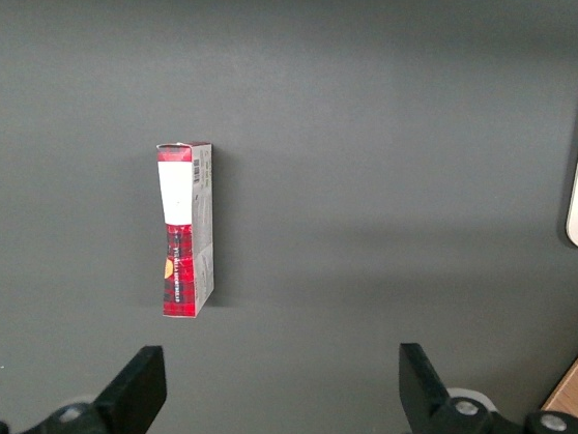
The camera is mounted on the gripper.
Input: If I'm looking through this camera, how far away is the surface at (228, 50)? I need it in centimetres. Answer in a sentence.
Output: In this image, the depth of the surface at (228, 50) is roughly 49.7 cm.
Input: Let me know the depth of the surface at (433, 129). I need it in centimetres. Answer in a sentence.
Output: From the lens, the surface at (433, 129) is about 50.4 cm away.
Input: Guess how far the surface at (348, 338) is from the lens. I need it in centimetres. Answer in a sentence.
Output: Along the camera's viewing axis, the surface at (348, 338) is 56.8 cm out.
